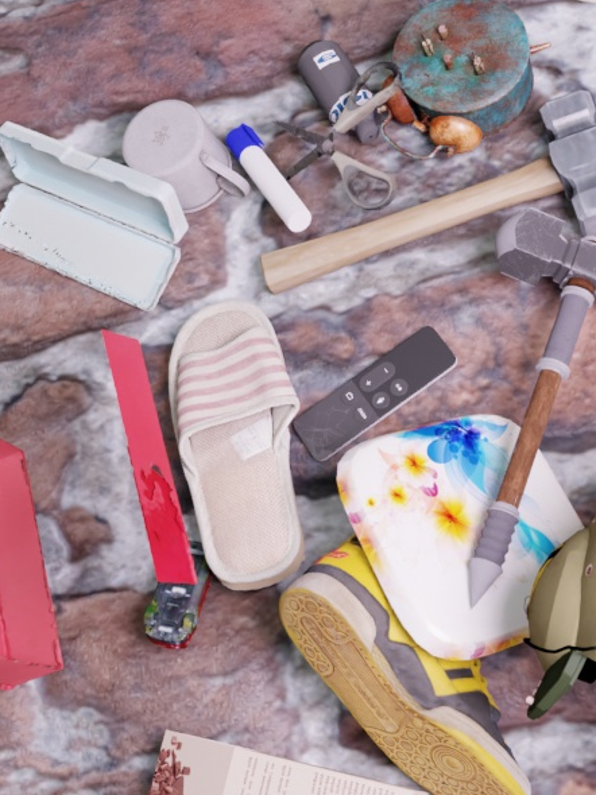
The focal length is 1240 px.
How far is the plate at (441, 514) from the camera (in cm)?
93.0
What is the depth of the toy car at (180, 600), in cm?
100.8
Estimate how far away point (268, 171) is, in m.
1.10
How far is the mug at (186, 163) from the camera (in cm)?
112.6
